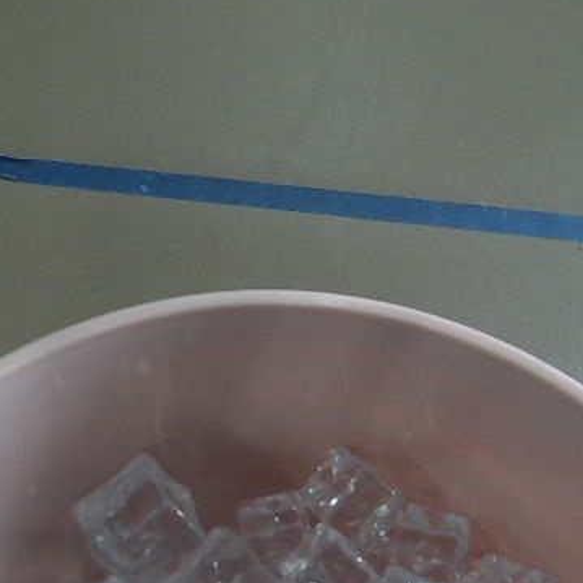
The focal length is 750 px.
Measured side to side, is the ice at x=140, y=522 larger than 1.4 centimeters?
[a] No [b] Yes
b
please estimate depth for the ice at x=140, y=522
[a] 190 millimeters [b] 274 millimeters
a
